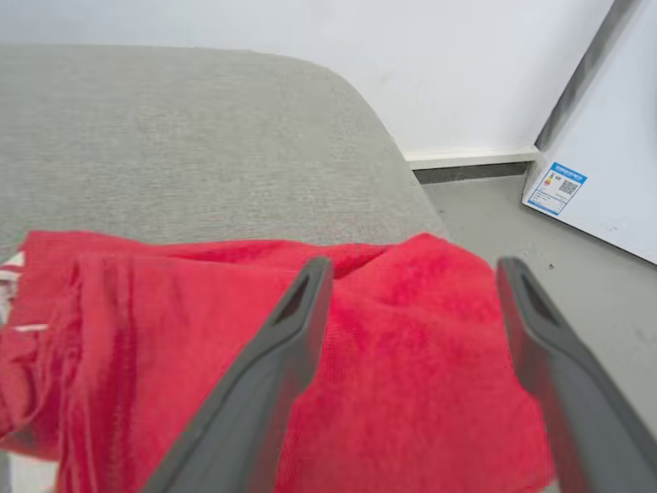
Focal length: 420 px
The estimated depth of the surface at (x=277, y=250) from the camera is 213 millimetres.
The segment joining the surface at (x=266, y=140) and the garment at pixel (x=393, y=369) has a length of 194 millimetres.
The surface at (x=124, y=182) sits 245 millimetres from the camera.
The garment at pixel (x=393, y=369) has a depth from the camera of 157 millimetres.
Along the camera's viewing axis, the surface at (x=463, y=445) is 145 millimetres out.
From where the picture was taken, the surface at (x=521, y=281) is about 88 millimetres away.
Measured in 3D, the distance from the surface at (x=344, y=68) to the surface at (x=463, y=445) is 584 millimetres.
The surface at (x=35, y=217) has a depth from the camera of 220 millimetres.
